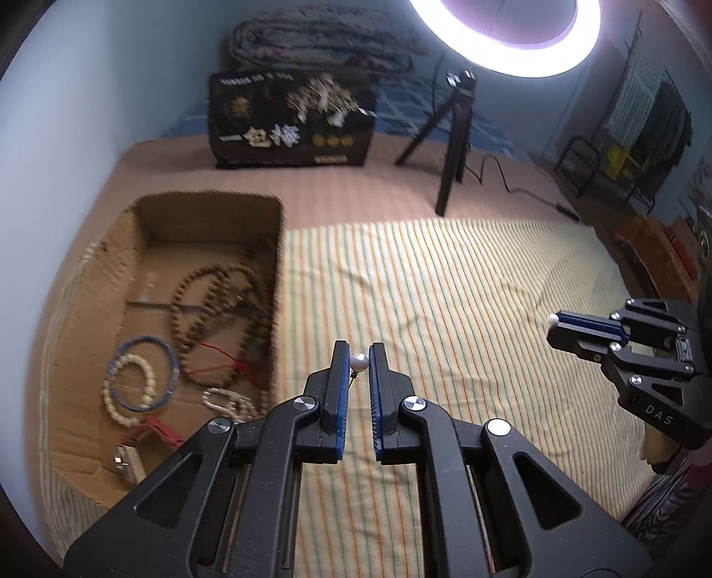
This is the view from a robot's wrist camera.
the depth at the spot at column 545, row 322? 10.5 inches.
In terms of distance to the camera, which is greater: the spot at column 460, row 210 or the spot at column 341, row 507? The spot at column 460, row 210.
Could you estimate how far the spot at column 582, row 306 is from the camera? 11.7 inches.
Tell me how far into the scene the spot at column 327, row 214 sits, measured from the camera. 12.6 inches.
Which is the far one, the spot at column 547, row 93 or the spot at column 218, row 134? The spot at column 547, row 93.
